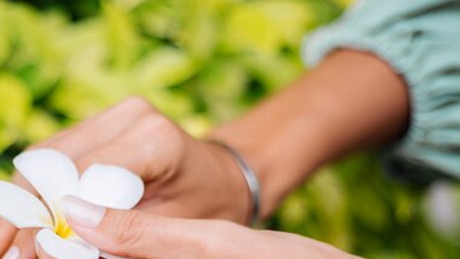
**Question:** Quick one: depth of the plumeria flower?
**Answer:** About 410 mm

**Question:** Quick one: depth of the bangle bracelet seen at (x=247, y=178)?
**Answer:** About 501 mm

**Question:** Quick one: depth of the spot at (x=371, y=74)?
**Answer:** About 531 mm

